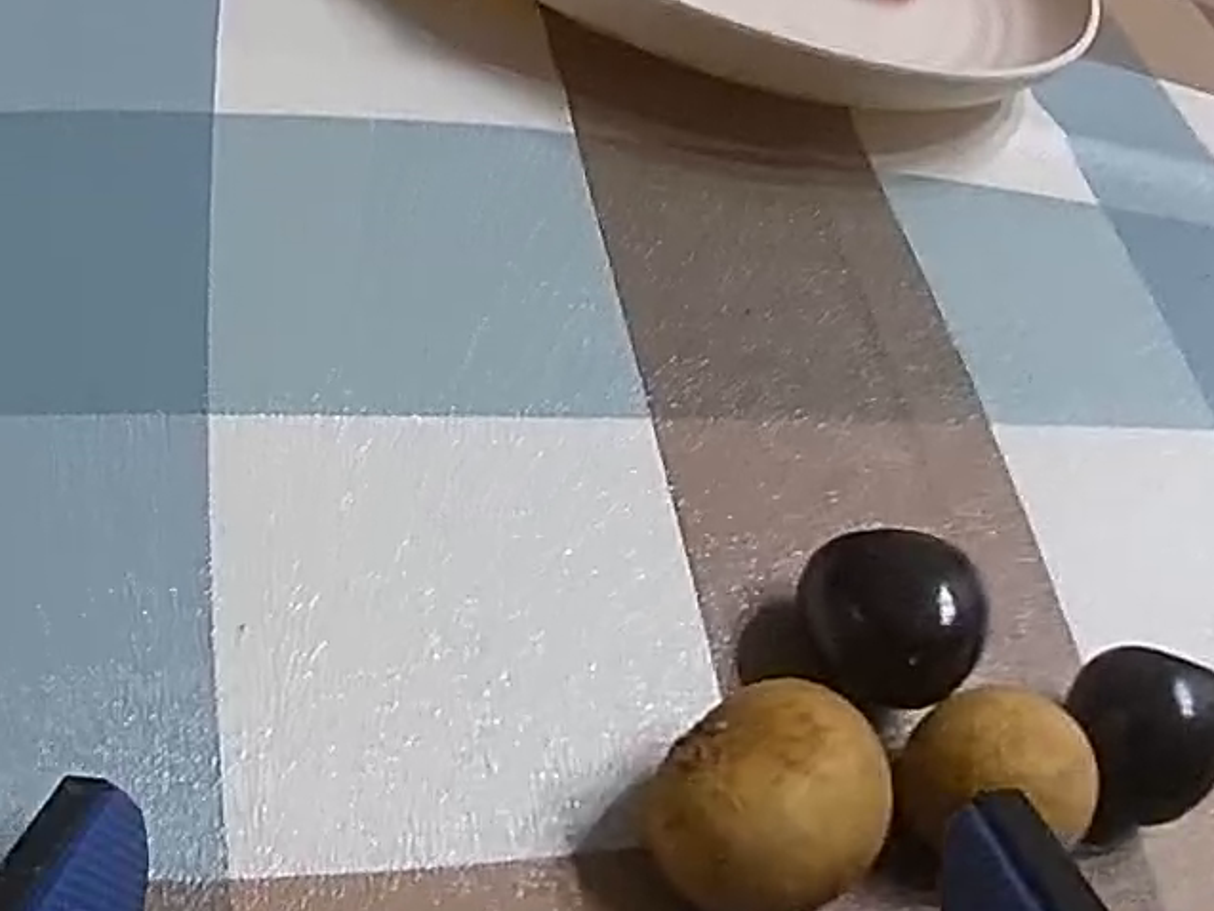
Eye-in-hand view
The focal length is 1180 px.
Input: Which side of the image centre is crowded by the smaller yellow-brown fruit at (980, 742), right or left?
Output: right
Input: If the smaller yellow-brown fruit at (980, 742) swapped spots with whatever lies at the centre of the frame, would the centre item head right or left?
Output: right
